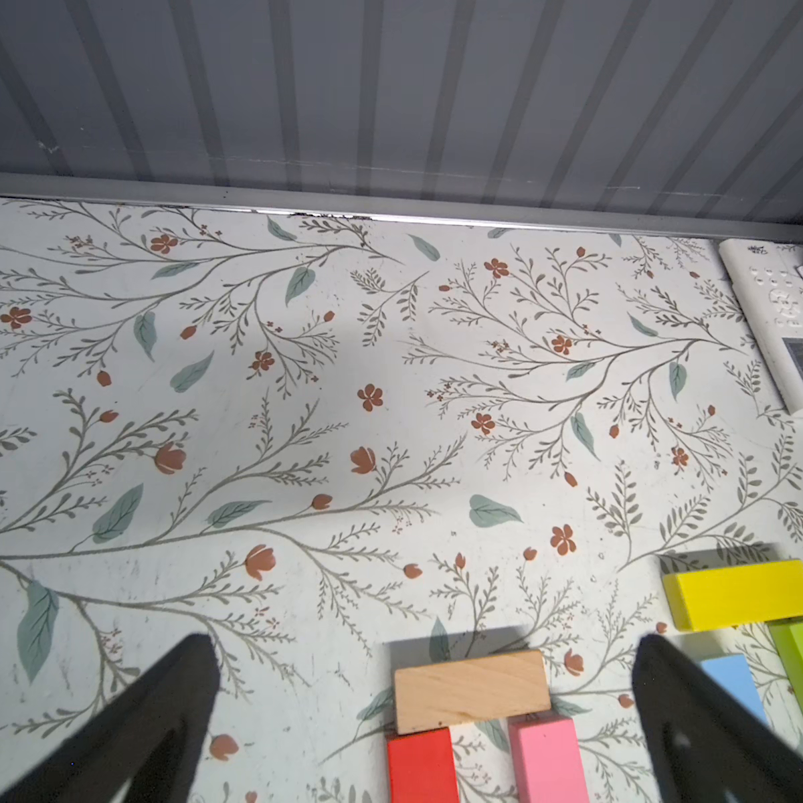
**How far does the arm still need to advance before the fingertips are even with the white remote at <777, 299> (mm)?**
301 mm

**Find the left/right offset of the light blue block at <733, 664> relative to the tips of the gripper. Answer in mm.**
right: 167 mm

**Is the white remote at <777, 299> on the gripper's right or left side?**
right

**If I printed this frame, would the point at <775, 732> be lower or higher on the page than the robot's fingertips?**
lower

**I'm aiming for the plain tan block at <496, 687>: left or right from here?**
right

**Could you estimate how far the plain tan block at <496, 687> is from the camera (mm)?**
218 mm

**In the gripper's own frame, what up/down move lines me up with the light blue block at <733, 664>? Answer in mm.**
down: 140 mm

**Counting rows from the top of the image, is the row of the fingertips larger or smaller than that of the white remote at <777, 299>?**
larger

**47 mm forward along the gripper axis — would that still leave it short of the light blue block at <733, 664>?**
yep

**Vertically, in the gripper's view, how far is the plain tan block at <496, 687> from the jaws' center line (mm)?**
down: 127 mm

